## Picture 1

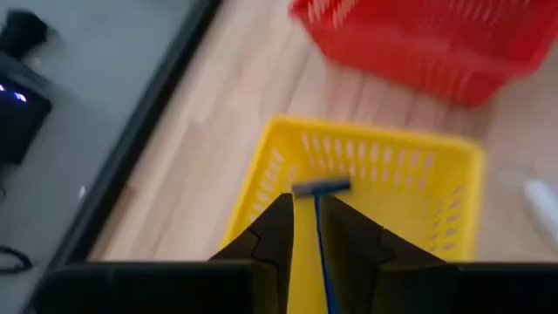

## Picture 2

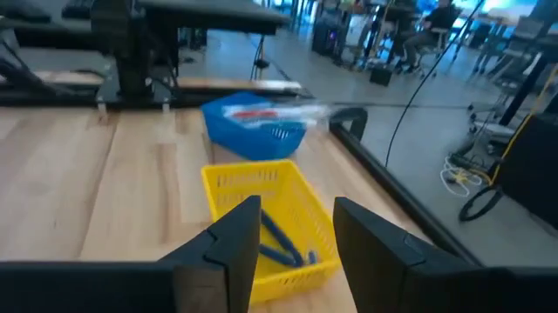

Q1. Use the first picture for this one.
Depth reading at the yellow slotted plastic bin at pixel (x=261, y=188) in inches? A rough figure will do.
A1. 7 inches

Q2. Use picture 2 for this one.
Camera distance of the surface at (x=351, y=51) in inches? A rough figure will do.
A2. 177 inches

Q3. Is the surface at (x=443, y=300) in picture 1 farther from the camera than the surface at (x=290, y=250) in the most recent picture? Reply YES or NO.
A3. NO

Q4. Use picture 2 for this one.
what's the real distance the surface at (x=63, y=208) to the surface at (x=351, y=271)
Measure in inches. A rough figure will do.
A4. 13 inches

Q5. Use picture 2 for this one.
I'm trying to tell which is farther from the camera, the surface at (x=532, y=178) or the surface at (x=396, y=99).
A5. the surface at (x=396, y=99)

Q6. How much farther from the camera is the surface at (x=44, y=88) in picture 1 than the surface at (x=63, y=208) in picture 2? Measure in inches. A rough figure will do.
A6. 64 inches

